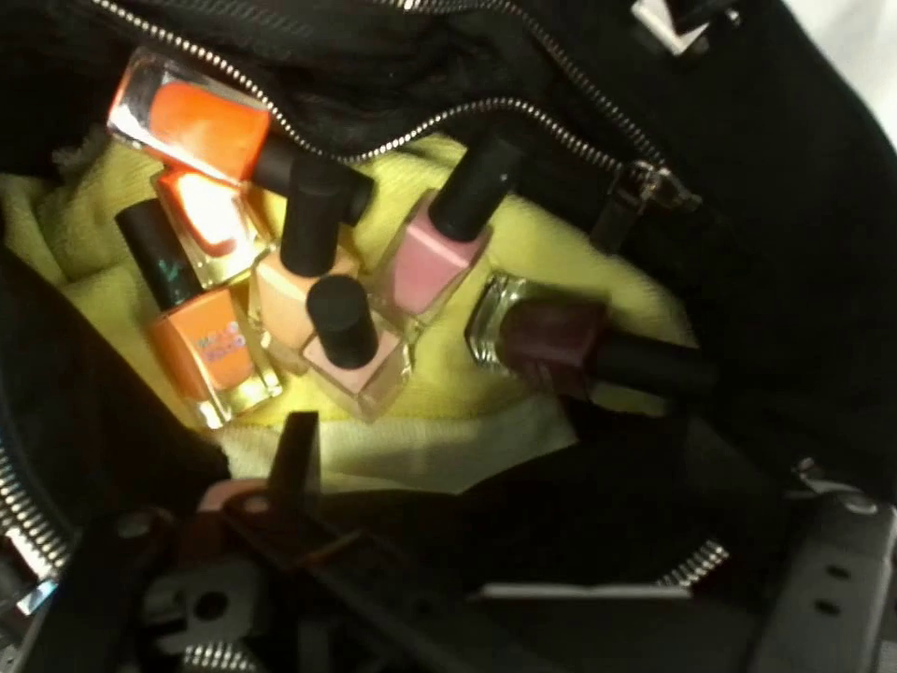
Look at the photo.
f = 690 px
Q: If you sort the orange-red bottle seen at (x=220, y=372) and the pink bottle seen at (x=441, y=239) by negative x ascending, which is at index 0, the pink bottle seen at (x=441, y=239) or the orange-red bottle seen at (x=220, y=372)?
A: the pink bottle
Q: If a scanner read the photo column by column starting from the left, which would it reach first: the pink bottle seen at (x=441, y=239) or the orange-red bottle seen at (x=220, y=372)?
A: the orange-red bottle
